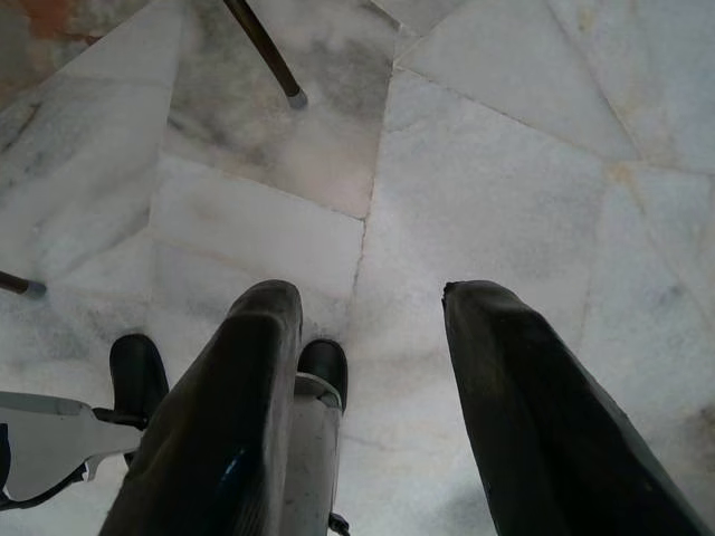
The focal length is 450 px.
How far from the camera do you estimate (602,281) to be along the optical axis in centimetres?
63.2

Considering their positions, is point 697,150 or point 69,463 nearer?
point 69,463

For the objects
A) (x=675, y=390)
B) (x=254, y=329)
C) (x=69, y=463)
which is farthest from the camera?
(x=675, y=390)

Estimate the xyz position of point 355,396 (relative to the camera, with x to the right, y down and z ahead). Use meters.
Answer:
(0.001, 0.191, 0.633)

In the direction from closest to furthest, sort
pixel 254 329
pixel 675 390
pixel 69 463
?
pixel 254 329, pixel 69 463, pixel 675 390

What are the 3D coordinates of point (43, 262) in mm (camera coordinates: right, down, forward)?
(-453, 3, 653)

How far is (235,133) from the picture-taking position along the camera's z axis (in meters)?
0.649

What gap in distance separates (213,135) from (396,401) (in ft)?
1.508

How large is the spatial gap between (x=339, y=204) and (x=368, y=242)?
0.068 meters

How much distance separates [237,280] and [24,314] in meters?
0.316

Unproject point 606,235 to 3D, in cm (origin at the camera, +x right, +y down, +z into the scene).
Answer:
(35.6, -3.7, 63.3)

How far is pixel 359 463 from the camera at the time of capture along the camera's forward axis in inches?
24.85

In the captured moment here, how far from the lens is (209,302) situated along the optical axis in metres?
0.641

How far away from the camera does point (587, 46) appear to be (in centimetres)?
64.3

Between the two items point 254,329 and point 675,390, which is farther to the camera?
point 675,390

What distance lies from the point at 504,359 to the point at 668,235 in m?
0.703

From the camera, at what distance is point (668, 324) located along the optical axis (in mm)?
628

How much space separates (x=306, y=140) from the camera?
64.5cm

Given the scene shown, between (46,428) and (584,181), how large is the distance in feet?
2.272

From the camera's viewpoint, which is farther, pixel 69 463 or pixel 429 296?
pixel 429 296

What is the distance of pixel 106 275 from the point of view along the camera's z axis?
648mm

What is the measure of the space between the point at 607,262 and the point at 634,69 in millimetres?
280

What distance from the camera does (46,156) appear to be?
65.9 centimetres
